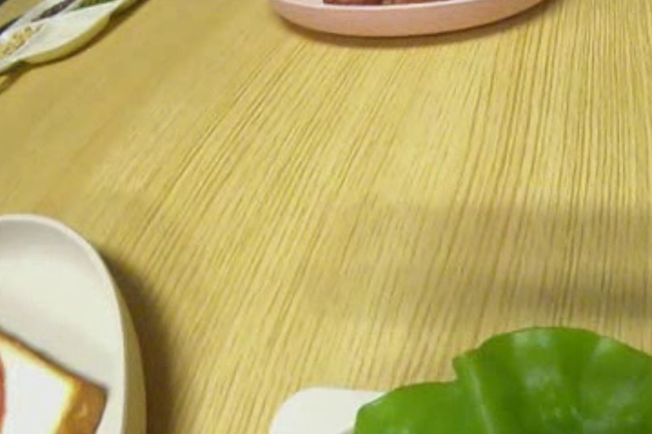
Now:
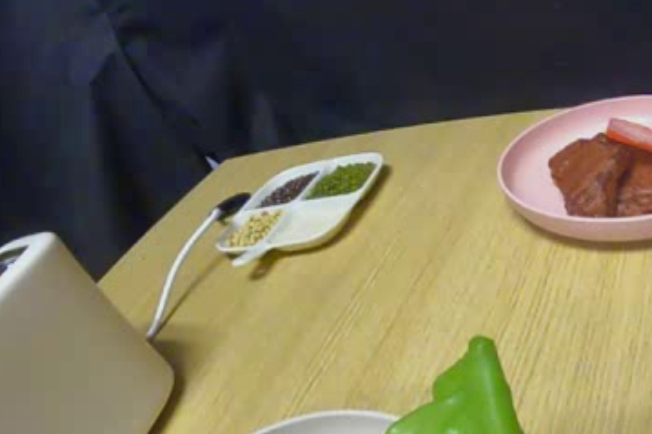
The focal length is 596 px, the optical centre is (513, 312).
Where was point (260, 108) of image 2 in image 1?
out of view
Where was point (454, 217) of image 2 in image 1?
[210, 20]
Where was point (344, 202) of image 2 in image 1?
[103, 10]
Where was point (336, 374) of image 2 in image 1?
[33, 187]
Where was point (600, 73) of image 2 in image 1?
out of view
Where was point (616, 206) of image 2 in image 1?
out of view
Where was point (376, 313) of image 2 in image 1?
[92, 118]
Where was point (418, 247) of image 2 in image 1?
[159, 50]
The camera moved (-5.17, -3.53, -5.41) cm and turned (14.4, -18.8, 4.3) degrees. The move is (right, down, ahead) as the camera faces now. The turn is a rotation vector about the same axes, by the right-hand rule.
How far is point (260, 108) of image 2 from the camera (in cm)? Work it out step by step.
In image 1: out of view, so can't triangulate
Depth by eye ≈ 94.7 cm
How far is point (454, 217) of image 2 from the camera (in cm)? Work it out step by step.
In image 1: (210, 20)
Lens distortion: too large to triangulate
Depth by eye ≈ 47.6 cm
